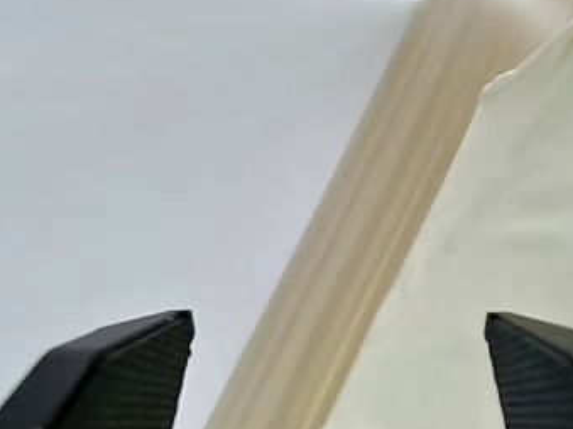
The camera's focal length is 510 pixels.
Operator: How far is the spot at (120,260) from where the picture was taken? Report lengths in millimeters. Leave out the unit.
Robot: 629
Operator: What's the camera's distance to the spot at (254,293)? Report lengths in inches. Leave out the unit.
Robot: 26.2
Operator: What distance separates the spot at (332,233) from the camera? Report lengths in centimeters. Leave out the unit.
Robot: 59.3
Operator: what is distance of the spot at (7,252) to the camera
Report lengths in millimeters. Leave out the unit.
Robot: 600
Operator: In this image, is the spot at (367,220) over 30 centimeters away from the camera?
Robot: yes
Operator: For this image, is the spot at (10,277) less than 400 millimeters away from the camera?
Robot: no
